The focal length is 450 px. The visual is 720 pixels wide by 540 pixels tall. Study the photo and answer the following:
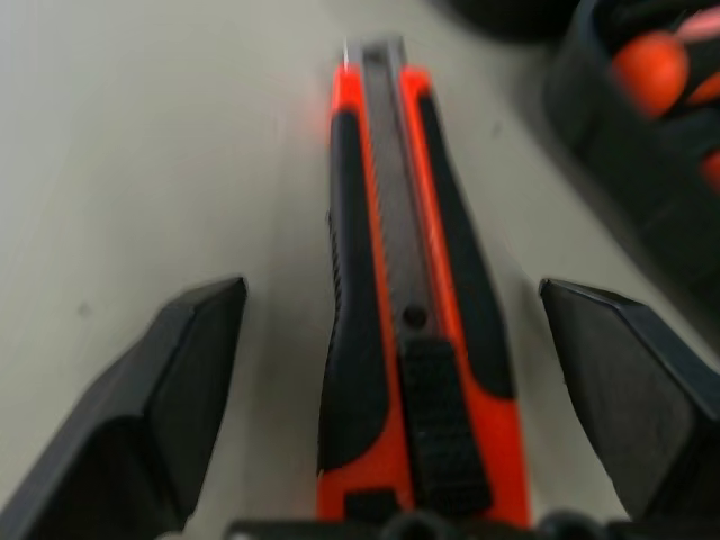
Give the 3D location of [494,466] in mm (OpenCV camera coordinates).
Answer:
(22, 33, 73)

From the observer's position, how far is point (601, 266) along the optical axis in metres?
0.11

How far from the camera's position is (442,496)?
68 millimetres

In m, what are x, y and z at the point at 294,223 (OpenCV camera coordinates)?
(-0.017, -0.012, 0.113)

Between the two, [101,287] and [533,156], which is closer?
[101,287]

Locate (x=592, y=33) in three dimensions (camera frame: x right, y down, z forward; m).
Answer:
(0.059, -0.060, 0.110)

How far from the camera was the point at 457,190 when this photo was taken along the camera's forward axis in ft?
0.33

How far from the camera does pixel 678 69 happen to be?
0.11m

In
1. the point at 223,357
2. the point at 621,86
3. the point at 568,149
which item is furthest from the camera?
the point at 568,149

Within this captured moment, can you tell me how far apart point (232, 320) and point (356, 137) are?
2.04 inches

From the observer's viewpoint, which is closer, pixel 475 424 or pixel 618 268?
pixel 475 424

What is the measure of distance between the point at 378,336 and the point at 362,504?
28 millimetres

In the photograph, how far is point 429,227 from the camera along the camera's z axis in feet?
0.31

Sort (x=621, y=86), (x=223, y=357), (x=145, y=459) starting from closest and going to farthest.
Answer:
(x=145, y=459) → (x=223, y=357) → (x=621, y=86)

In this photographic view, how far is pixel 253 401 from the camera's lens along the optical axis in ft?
0.30

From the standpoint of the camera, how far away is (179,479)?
6.7 centimetres

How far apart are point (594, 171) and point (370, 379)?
0.280 feet

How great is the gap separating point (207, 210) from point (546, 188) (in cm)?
9.1

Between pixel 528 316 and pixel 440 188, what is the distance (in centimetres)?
3.7

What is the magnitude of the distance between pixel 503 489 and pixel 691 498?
25 millimetres

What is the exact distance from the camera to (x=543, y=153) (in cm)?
12.8

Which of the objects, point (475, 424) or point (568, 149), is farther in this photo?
point (568, 149)

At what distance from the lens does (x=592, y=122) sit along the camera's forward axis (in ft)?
0.36
